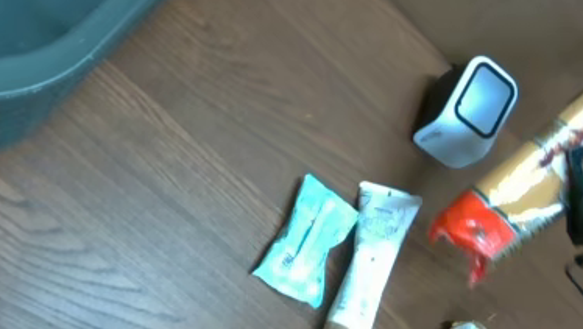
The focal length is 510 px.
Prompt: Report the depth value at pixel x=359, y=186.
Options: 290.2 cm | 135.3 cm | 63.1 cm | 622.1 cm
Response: 63.1 cm

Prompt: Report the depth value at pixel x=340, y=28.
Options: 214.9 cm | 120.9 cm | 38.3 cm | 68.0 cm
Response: 68.0 cm

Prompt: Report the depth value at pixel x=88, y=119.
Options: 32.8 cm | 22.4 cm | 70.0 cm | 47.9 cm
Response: 47.9 cm

